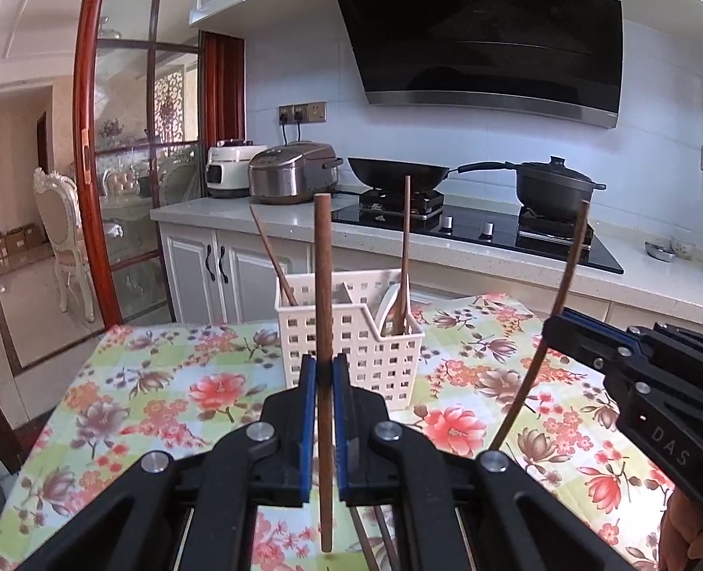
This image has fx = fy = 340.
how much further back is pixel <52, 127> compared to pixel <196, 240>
~1.794 metres
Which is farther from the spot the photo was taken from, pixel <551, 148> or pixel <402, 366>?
Pixel <551, 148>
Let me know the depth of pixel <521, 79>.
~0.825 metres
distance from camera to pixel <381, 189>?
~0.983 metres
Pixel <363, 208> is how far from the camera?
~1.001 metres
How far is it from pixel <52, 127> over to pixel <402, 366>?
~5.292 metres
